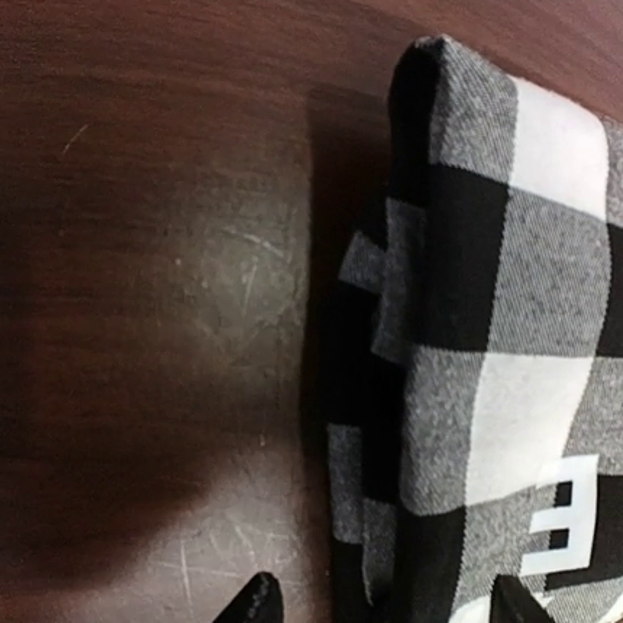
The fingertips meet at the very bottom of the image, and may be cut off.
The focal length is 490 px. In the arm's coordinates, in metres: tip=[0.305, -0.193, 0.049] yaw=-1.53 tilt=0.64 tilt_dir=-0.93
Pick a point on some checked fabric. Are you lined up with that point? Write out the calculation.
Checked fabric: pixel (546, 378)
Where the gripper would land if it went straight down: (305, 523)
Error right in the picture ~ 0.049 m
Error up in the picture ~ 0.043 m
Picture right, in the arm's axes = (cos(yaw), sin(yaw)) = (cos(-1.53), sin(-1.53)) = (0.041, -0.999)
Picture up, in the arm's axes = (-sin(yaw), cos(yaw)) = (0.999, 0.041)
Move = error right * picture right + error up * picture up = 0.049 * (0.041, -0.999) + 0.043 * (0.999, 0.041) = (0.045, -0.047) m
New position = tip + move = (0.305, -0.193) + (0.045, -0.047) = (0.350, -0.240) m
Distance to move = sqrt(0.045**2 + (-0.047)**2) = 0.065 m
Lined up (within 0.02 m)? 0.065 >= 0.02, so no
